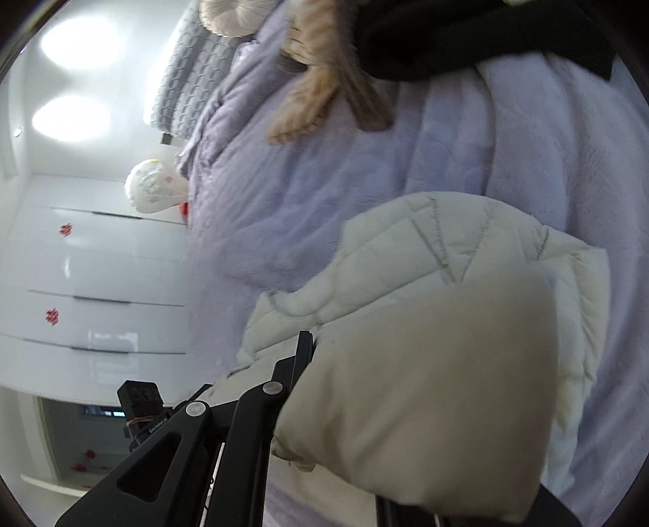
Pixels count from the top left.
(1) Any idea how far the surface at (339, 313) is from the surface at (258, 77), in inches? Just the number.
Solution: 24.9
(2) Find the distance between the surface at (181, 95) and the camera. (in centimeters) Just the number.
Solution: 97.3
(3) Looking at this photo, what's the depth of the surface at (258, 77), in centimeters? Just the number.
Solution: 48.3
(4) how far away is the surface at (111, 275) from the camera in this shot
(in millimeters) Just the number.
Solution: 1442
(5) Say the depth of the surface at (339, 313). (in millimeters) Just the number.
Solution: 217
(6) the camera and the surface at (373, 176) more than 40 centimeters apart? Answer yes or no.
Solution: No
